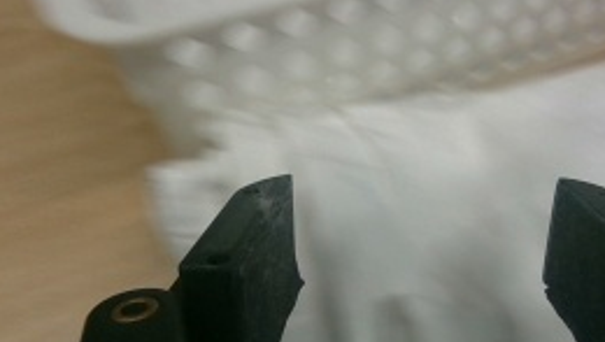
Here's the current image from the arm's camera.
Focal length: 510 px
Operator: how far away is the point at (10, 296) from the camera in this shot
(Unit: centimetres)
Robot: The point at (10, 296) sits about 17.8 cm away.
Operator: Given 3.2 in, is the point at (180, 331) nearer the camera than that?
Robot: Yes.
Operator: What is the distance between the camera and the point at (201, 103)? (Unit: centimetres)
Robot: About 15.4 cm from the camera.
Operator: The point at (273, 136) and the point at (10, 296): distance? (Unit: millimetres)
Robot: My estimate is 101 mm.
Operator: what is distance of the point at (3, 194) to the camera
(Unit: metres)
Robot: Roughly 0.202 m from the viewpoint.
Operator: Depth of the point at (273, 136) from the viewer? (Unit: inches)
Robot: 6.8 in or so.
